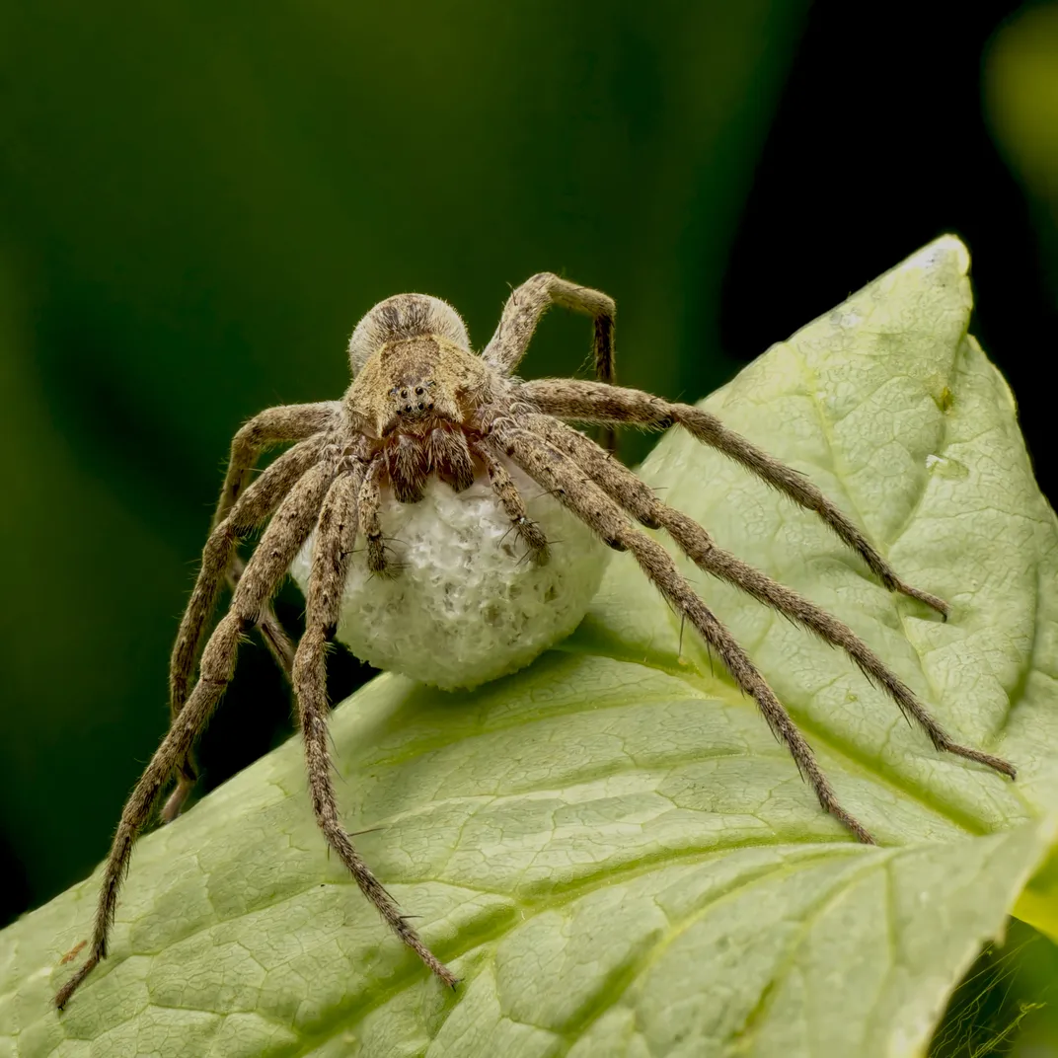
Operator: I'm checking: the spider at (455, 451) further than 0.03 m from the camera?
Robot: yes
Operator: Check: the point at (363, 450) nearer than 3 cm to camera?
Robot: no
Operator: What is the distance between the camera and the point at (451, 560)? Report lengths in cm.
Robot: 4.9 cm
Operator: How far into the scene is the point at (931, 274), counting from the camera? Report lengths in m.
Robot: 0.055 m
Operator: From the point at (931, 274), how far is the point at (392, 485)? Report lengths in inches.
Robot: 0.7 in
